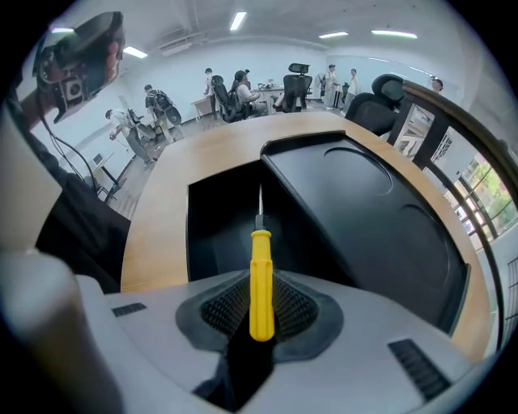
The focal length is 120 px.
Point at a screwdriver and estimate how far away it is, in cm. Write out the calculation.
Position in the image: (261, 279)
Endpoints: (250, 265), (272, 265)
Size in the image = 272 - 250 = 22 px
Real size ≈ 2.0 cm
Distance = focal length × real size / size in the image = 120 × 2.0 / 22 = 10.9 cm
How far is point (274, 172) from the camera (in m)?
0.12
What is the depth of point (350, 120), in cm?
50.8
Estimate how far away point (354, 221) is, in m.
0.08
